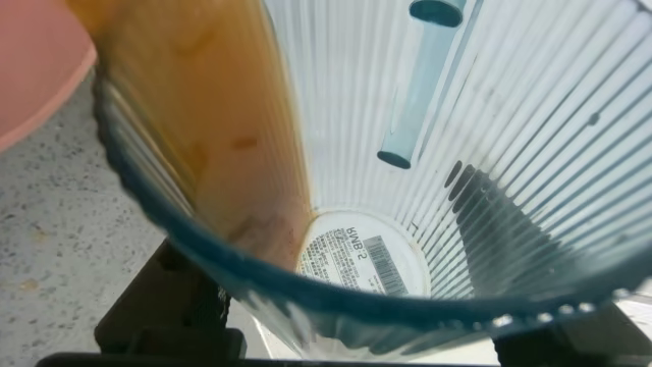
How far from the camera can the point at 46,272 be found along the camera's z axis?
0.17 m

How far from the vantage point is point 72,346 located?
0.631ft

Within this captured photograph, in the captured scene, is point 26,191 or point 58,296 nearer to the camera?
point 26,191

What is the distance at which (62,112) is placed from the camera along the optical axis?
16.2 cm

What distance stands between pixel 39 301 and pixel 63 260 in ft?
0.07

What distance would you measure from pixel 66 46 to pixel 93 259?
0.390 feet

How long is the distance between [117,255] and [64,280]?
0.120 feet

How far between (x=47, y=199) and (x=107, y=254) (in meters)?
0.06

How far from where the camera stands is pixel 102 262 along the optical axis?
8.04 inches

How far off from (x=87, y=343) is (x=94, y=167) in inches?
4.30

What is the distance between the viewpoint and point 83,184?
0.18 meters

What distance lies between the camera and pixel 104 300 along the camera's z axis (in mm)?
210

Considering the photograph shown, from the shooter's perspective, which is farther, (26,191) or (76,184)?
(76,184)

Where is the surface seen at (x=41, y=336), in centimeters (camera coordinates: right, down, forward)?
(-14.9, 7.9, 17.3)

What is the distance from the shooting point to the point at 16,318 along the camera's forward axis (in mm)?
160

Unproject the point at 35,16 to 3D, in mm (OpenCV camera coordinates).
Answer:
(-125, -74, 142)

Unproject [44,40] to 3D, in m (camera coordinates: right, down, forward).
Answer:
(-0.125, -0.066, 0.147)

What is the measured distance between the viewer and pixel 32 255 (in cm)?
16.0

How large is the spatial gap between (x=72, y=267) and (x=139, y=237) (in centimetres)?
5.1

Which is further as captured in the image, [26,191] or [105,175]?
[105,175]

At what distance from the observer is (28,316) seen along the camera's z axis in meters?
0.16
